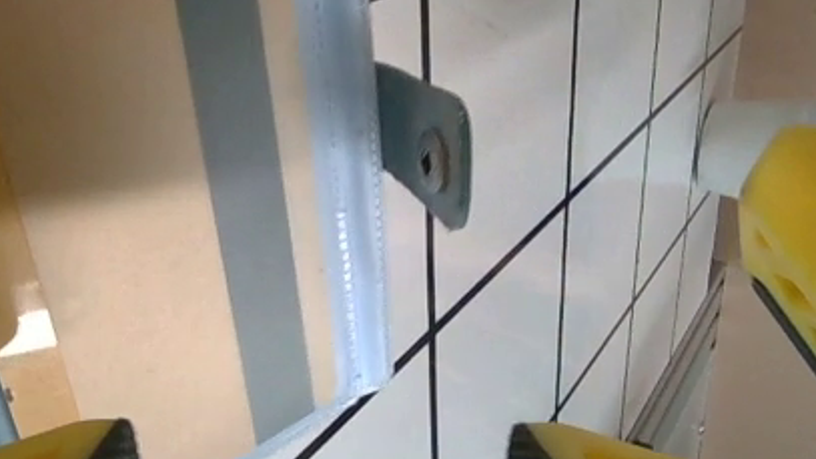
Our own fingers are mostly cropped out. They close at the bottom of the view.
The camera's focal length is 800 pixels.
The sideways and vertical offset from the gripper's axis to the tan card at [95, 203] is 30 millimeters left and 21 millimeters up.
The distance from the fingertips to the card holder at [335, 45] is 65 millimeters.
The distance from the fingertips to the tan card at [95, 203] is 44 millimeters.
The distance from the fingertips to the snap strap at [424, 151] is 64 millimeters.
